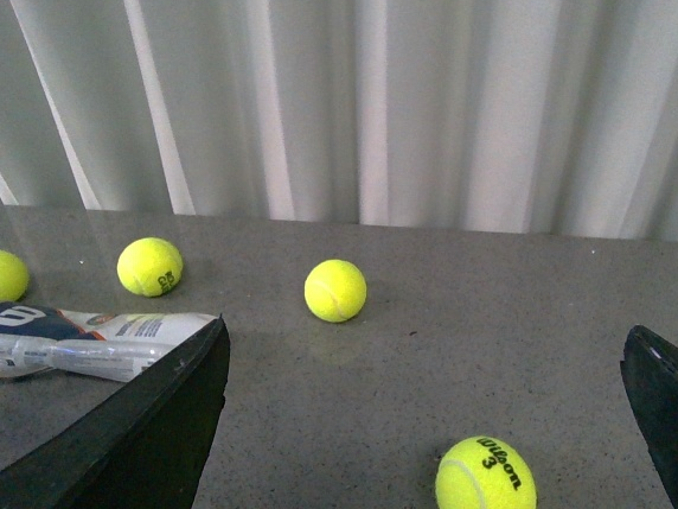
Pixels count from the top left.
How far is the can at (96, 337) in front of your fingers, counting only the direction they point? 21.9 cm.
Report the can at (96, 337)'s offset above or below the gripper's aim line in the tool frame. Down by 20.6 cm.
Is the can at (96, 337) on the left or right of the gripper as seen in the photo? Left.
